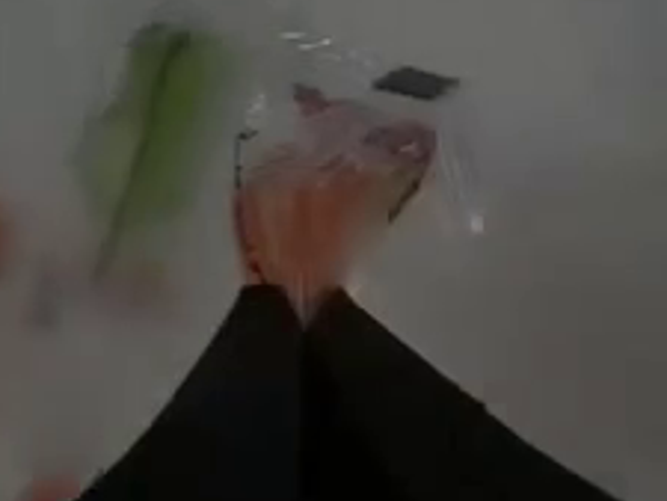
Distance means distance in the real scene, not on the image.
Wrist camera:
**Give me the direct distance from the spot at (259, 63) to the spot at (244, 345).**
Roughly 11.4 cm

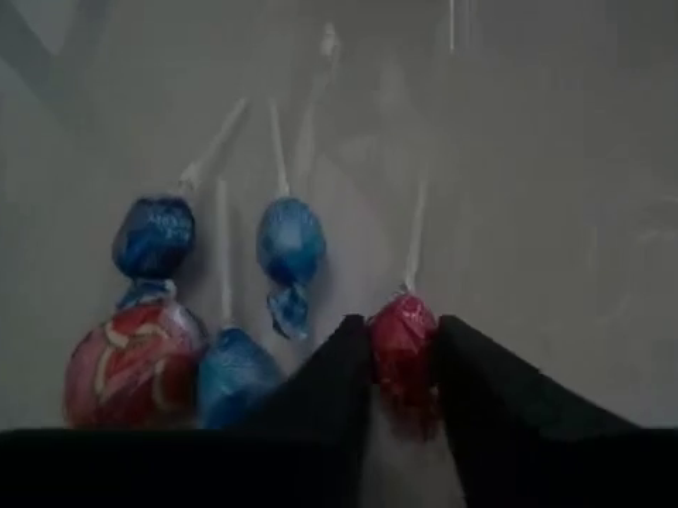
**Give me the direct distance from the spot at (10, 424) to the red lollipop located at (401, 336).**
Roughly 10.4 cm

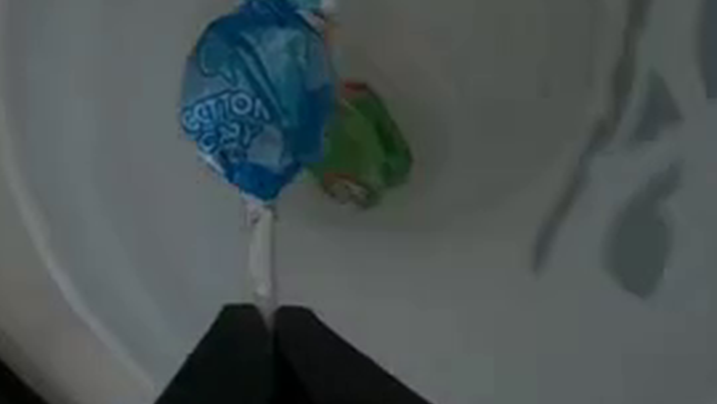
**Give me the direct distance from the spot at (620, 198) to the spot at (211, 205).**
Roughly 11.6 cm

